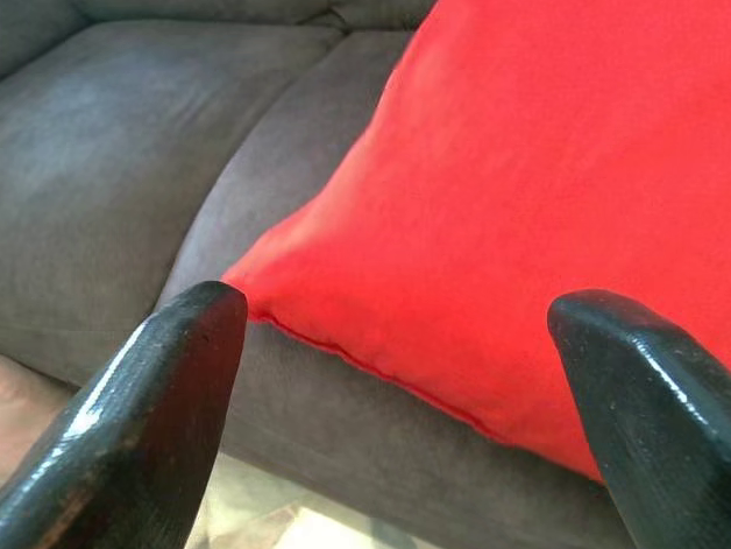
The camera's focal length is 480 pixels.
How far does pixel 33,232 sit from pixel 21,175, in cm? Digits only. Answer: 8.1
What distance is pixel 686,117 from the camera at, in cm? Digits only. Answer: 22.9
Going by depth from the camera, is pixel 629,477 the nearer one relative to pixel 21,175? Answer yes or no. Answer: yes
In terms of distance to the camera, which is greater: pixel 364,312 or pixel 33,232? Answer: pixel 33,232
Distance of pixel 569,276 from the lens, in cm? Digits only. Answer: 21.4
please estimate depth for pixel 478,422
Report lengths in cm. Digits only. Answer: 24.7
